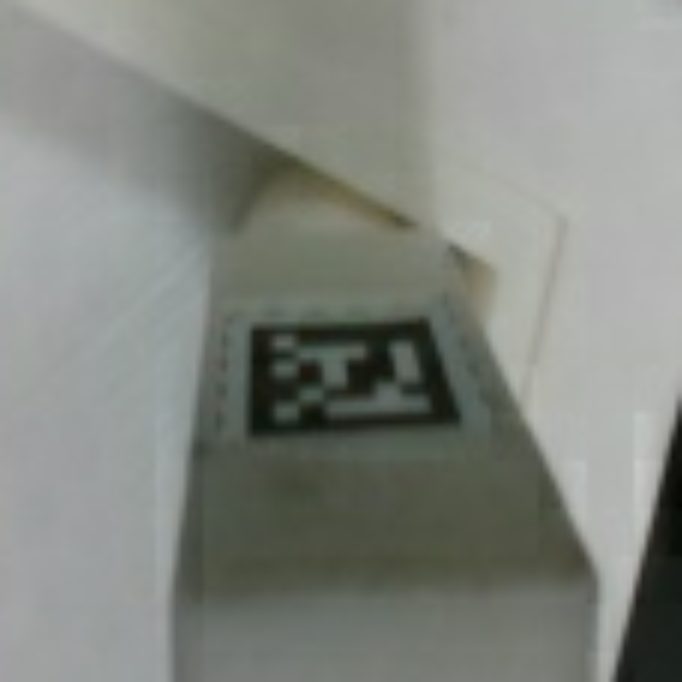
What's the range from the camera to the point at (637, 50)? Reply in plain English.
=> Close to 5.0in.
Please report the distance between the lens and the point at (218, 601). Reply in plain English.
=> Somewhere near 2.5in.
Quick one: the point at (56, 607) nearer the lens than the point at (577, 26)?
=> Nope.
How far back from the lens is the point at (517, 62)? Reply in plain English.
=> I'd say 4.9in.
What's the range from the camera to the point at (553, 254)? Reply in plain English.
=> It's roughly 5.1in from the lens.
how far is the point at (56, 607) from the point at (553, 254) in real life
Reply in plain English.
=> Somewhere around 3.6in.
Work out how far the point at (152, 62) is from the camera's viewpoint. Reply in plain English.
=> Roughly 4.9in from the viewpoint.
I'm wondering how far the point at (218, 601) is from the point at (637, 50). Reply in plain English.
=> Best guess: 3.4in.
